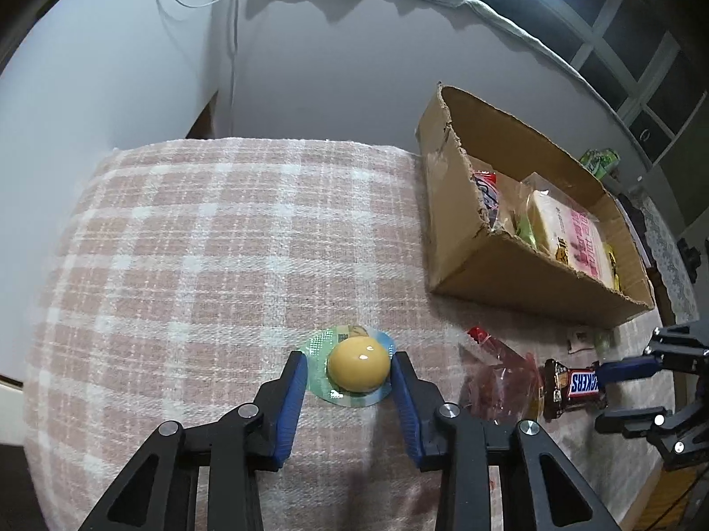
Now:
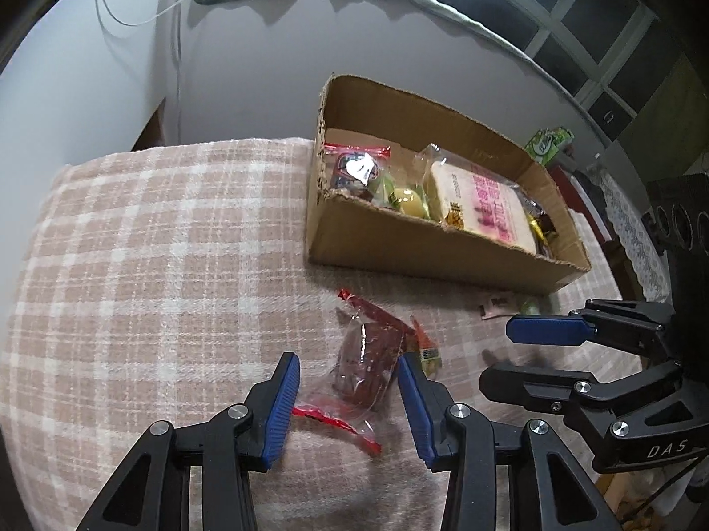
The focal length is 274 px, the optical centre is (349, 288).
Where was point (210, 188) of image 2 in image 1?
[309, 193]
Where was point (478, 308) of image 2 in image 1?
[566, 342]
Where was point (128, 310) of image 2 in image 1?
[211, 338]
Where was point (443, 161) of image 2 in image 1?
[546, 192]
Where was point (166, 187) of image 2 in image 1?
[252, 185]
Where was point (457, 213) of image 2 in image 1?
[564, 250]
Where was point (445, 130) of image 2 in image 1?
[534, 156]
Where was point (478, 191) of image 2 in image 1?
[575, 226]
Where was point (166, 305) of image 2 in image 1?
[266, 335]
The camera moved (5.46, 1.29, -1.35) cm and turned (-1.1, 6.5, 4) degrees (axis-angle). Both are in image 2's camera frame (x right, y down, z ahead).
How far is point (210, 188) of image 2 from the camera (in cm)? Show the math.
Same point in image 1: (309, 193)
Lens distortion: too large to triangulate
Estimated depth: about 17.4 cm
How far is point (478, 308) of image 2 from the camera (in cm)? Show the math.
Same point in image 1: (566, 342)
Lens distortion: too large to triangulate
Estimated depth: about 19.7 cm
